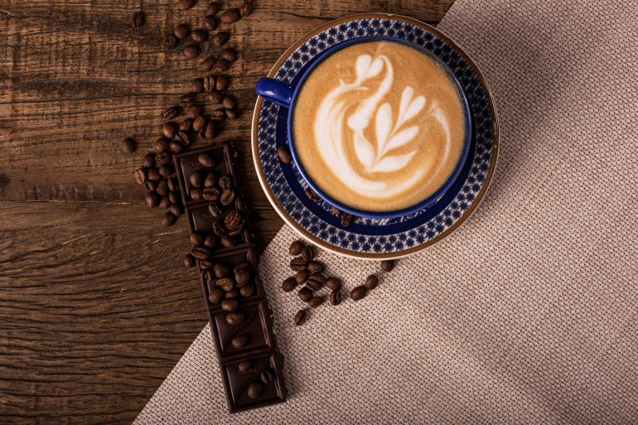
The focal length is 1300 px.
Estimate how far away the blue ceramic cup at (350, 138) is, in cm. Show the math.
Opposite edges: (294, 163), (462, 88)
True size: about 11.0 cm
Size in pixels = sqrt((462 - 294)^2 + (163 - 88)^2) = 184 px
Distance = focal length * true size / size in pixels = 1300 * 11.0 / 184 = 77.7 cm
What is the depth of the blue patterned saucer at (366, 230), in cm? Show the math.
Opposite edges: (251, 135), (498, 135)
True size: about 15.4 cm
Size in pixels = 498 - 251 = 247 px
Distance = focal length * true size / size in pixels = 1300 * 15.4 / 247 = 81.1 cm
